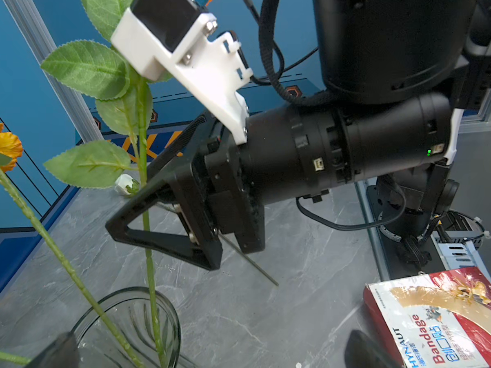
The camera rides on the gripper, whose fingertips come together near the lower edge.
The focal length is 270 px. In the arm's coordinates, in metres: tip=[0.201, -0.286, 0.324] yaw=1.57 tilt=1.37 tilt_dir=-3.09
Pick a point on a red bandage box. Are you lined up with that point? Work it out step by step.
Red bandage box: pixel (449, 326)
Going straight down, the gripper lands: below the image
Error right in the image: about 0.216 m
Error up in the image: about 0.109 m
Image right, in the arm's axes = (cos(yaw), sin(yaw)) = (cos(1.57), sin(1.57)) = (0.001, 1.000)
Image up, in the arm's axes = (-sin(yaw), cos(yaw)) = (-1.000, 0.001)
Move = error right * image right + error up * image up = 0.216 * (0.001, 1.000) + 0.109 * (-1.000, 0.001) = (-0.109, 0.216) m
Target = tip + move = (0.201, -0.286) + (-0.109, 0.216) = (0.092, -0.070) m
Length of the move = sqrt((-0.109)^2 + 0.216^2) = 0.242 m
Lined up (within 0.02 m)? 0.242 >= 0.02, so no
